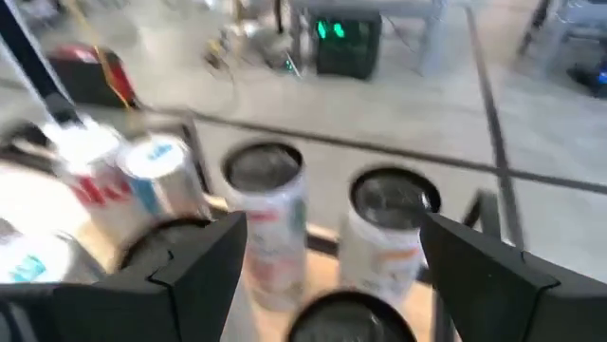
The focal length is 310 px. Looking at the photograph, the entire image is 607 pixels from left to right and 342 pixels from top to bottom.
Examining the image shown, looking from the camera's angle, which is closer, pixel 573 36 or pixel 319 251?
pixel 319 251

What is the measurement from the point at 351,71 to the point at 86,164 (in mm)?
2330

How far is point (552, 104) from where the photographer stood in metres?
2.095

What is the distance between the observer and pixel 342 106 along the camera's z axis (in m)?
2.142

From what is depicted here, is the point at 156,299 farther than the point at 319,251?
No

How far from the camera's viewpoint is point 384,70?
8.324 ft

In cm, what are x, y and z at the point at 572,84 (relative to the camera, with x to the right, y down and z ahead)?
(200.2, -67.6, 230.6)

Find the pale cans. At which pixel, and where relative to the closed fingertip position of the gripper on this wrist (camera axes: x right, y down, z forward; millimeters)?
(268,214), offset (-35, 7, 86)

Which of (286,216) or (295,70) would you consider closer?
(286,216)

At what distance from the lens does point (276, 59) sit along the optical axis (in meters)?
2.596

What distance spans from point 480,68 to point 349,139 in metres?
1.513

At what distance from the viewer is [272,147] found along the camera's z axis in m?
0.219

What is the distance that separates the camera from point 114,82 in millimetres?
2051

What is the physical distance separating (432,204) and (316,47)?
239.5 cm

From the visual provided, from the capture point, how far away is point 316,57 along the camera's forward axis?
2.408 meters

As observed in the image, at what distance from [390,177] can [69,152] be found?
276 millimetres

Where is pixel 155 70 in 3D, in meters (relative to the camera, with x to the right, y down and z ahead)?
(-1.350, -0.905, 2.698)

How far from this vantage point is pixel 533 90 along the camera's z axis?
2247mm
